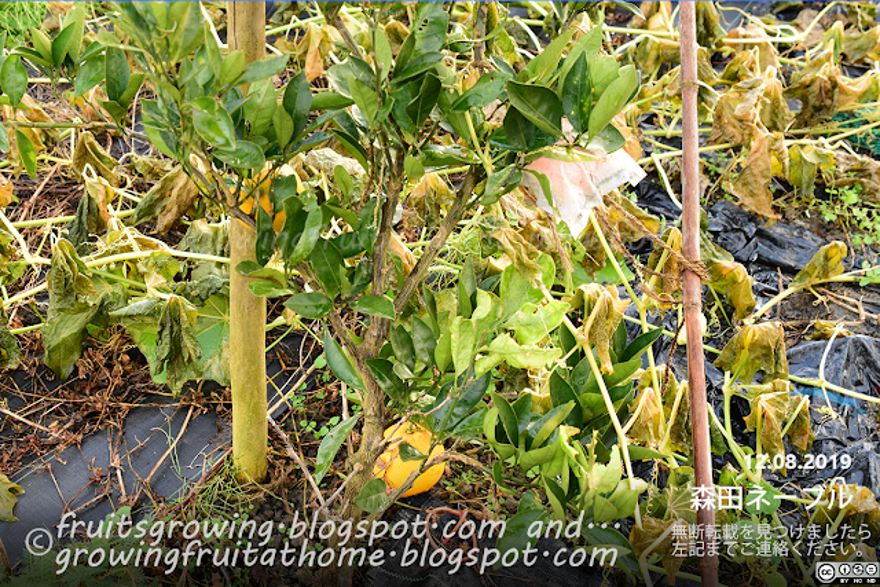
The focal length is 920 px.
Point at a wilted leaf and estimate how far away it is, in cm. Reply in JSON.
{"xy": [72, 308], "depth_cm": 116.3}
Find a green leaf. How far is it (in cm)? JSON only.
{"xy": [516, 355], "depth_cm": 79.4}
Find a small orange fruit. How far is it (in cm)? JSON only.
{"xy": [404, 468], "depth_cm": 111.6}
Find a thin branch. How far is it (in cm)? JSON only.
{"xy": [437, 239], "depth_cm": 84.5}
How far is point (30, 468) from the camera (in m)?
1.208
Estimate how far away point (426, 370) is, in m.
0.855
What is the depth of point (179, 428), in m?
1.257
